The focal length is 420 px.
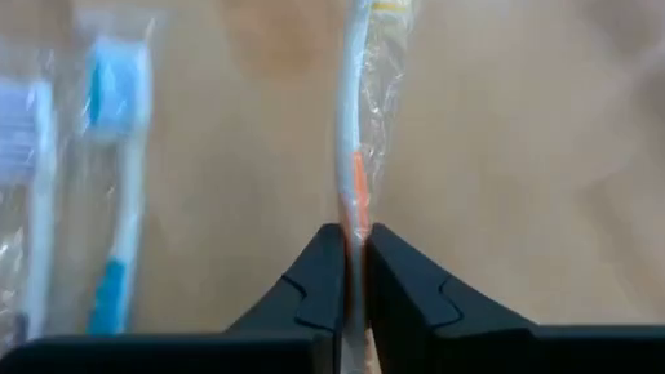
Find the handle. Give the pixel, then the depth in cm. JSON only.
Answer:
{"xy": [357, 197], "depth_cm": 10.6}

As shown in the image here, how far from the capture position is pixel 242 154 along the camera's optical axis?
0.14 m

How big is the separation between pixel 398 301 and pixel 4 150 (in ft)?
0.39

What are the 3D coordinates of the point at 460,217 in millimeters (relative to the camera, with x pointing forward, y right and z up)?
(140, 42, -10)

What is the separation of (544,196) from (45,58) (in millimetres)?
173

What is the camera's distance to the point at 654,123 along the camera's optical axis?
0.526 ft

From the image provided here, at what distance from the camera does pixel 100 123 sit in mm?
127

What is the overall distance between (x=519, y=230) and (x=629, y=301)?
0.140 feet

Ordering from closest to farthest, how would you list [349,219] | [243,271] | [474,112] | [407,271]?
[407,271], [349,219], [243,271], [474,112]

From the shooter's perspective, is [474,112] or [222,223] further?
[474,112]

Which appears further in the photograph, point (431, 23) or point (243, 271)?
point (431, 23)

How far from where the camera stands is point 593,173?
0.15 metres

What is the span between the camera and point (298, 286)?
2.80 inches

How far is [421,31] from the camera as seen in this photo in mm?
156

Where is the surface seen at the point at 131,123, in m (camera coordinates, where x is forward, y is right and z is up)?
(0.129, -0.063, 0.020)

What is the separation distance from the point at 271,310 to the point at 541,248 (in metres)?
0.11

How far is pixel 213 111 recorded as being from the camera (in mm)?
137

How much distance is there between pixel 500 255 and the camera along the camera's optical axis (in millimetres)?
139
